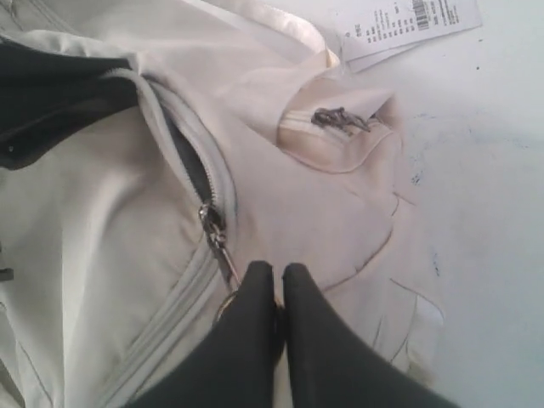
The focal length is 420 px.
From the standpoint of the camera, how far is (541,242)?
28.8cm

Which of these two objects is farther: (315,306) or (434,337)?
(434,337)

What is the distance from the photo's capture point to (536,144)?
0.979ft

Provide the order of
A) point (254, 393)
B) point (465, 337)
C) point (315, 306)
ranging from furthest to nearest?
point (465, 337), point (315, 306), point (254, 393)

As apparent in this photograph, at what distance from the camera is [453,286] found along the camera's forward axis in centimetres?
30.1

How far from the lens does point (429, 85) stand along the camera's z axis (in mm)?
329

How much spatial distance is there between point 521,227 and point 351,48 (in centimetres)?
19.0

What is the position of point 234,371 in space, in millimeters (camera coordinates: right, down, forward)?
(-6, 30, 68)

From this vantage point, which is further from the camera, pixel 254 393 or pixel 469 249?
pixel 469 249

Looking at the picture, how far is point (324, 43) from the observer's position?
1.177 ft

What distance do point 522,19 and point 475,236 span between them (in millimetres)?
166

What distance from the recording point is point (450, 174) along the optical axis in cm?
31.4

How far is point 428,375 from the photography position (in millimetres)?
293

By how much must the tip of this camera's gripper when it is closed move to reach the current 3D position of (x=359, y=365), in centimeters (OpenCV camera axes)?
(1.3, -0.4, -5.1)

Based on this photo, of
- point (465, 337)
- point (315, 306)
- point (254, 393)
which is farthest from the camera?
point (465, 337)

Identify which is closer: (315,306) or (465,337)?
(315,306)

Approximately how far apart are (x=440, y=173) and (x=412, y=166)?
0.068 feet

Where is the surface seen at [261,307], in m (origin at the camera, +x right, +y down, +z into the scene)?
(-0.002, 0.027, 0.091)

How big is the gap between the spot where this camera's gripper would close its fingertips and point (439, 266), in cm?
22.3

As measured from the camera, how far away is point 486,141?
1.015 ft

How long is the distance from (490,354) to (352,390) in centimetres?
27.8

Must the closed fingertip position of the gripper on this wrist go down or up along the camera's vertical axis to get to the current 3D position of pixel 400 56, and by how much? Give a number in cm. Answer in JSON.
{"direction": "up", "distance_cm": 13.7}

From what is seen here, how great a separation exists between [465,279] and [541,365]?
69 millimetres

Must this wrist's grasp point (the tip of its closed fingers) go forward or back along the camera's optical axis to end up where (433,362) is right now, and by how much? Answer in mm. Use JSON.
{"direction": "forward", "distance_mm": 176}

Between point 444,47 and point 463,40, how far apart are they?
0.014 m

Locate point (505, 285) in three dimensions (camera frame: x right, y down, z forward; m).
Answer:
(0.161, 0.069, 0.291)

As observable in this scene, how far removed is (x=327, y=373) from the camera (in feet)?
0.217
